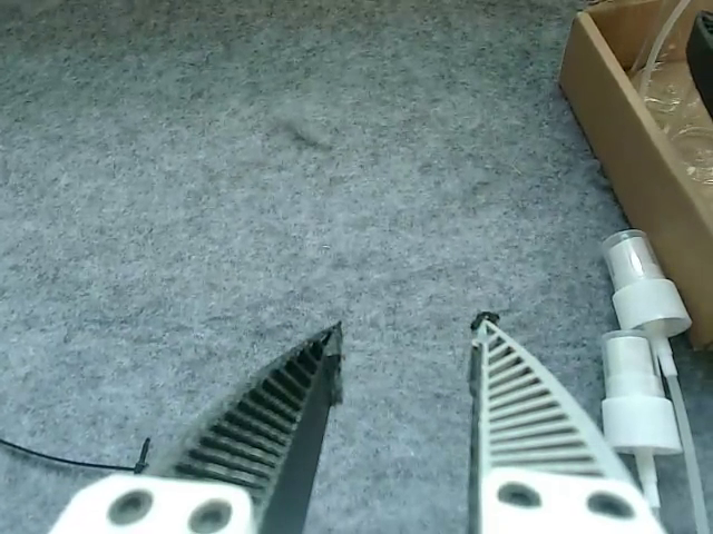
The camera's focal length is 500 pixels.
Tell me which of the grey carpet near <224, 167> and the spot at <310, 426> sits nearer to the lens.
A: the spot at <310, 426>
B: the grey carpet near <224, 167>
Answer: A
I need the actual distance from the spot at <121, 382> to the spot at <47, 386>, not the on-screen one.
A: 3.2 centimeters
B: 11.3 centimeters
C: 6.1 centimeters
D: 21.2 centimeters
Answer: A
please estimate depth for the spot at <47, 386>
A: 12.4 centimeters
B: 21.1 centimeters
Answer: B
Compute the depth of the spot at <644, 85> in camera coordinates.
A: 25.0 centimeters
B: 36.9 centimeters
C: 54.3 centimeters
Answer: A
For this image, determine the depth of the spot at <546, 104>.
A: 44.7 centimeters
B: 25.6 centimeters
Answer: B
Depth of the spot at <624, 148> from the viewer?
A: 70.2 centimeters
B: 38.5 centimeters
C: 11.5 centimeters
D: 21.1 centimeters
Answer: D
How far from the camera would you say the spot at <618, 101> is?
A: 20.7 centimeters
B: 29.3 centimeters
Answer: A
